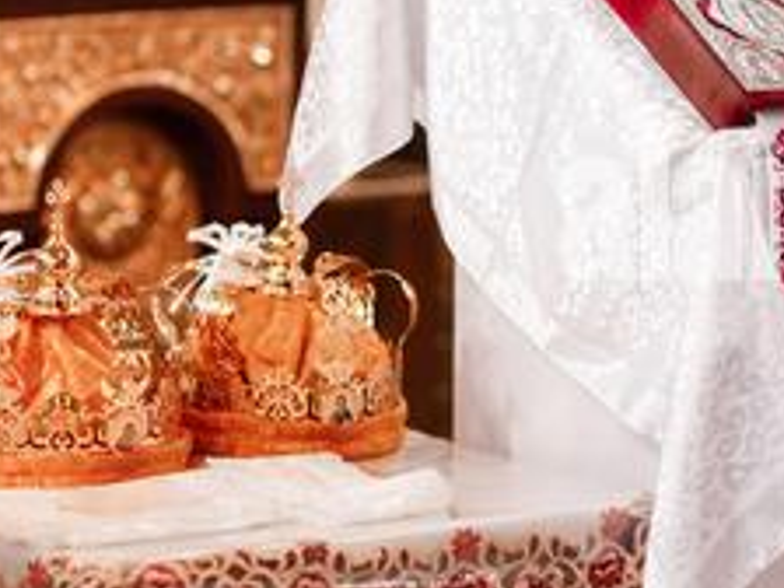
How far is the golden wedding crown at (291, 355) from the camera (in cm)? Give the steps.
Edge pixels: (165, 310), (419, 310)
True span ≈ 25.9 cm
Span in the image = 419 − 165 = 254 px
Focal length ≈ 3590 px
Depth = focal length × true span ÷ span in the image = 3590 × 25.9 ÷ 254 = 366.1 cm
